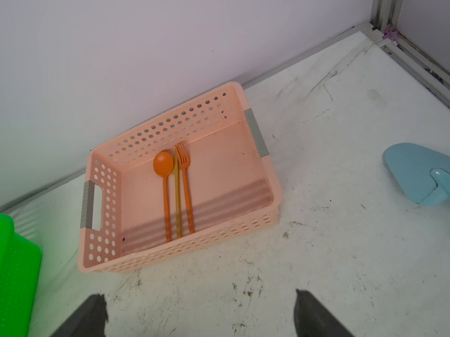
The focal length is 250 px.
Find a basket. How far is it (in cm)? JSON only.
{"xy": [233, 182], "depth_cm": 40.1}
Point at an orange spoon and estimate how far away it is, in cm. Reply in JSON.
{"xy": [162, 160], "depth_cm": 45.4}
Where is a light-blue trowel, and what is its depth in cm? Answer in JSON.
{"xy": [433, 177], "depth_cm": 27.5}
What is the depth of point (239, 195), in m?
0.387
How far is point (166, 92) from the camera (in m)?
0.492
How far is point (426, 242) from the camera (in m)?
0.275
